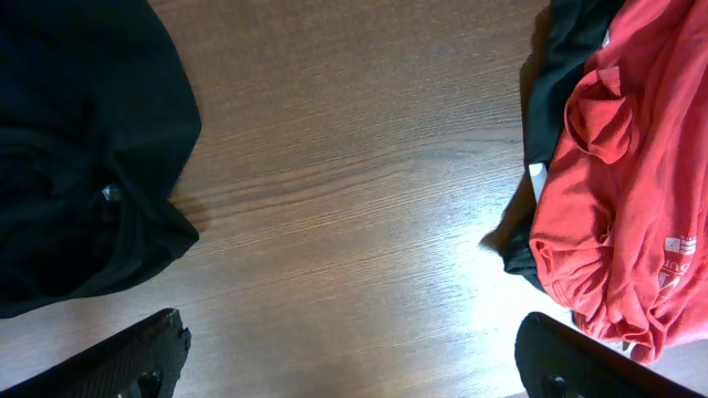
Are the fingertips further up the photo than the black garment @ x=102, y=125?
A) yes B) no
B)

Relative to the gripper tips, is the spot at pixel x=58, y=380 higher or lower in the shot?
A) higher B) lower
B)

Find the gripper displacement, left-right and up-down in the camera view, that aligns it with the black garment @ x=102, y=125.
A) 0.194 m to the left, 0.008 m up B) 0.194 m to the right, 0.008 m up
A)

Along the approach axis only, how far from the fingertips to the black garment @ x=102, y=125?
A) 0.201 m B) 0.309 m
A)

